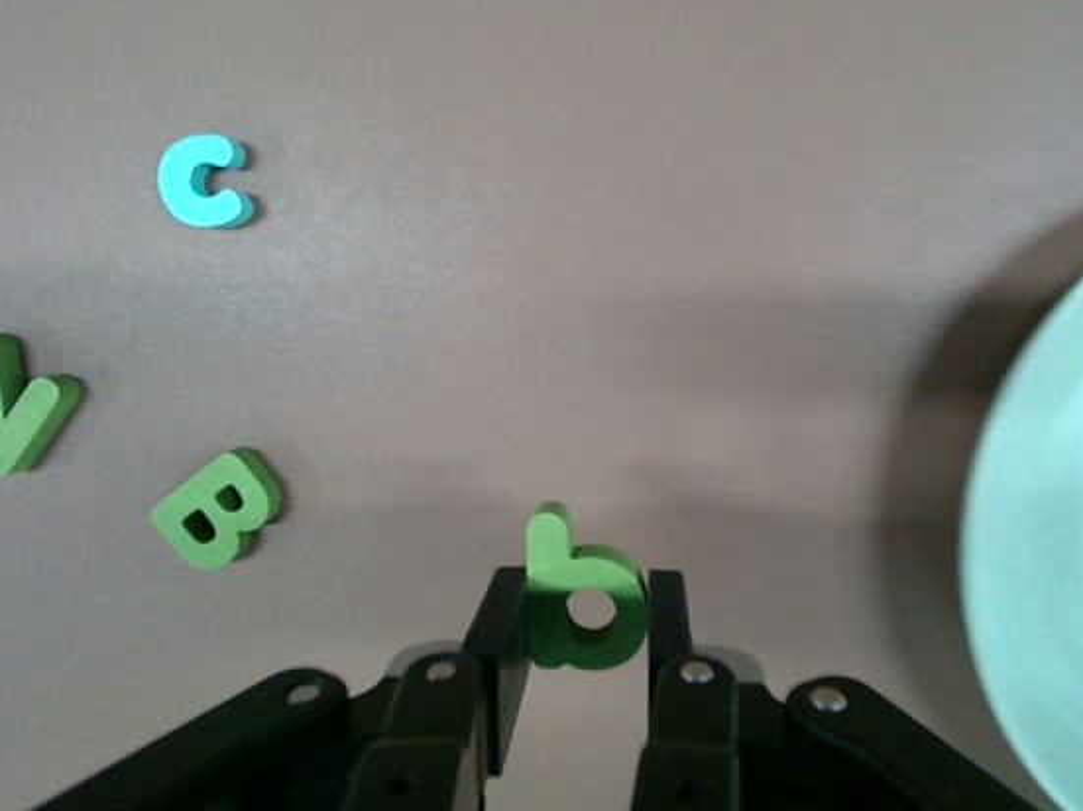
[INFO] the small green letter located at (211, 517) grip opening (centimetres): 2.3
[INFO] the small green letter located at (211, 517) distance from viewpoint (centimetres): 21.0
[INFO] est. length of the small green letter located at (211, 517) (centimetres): 3.3
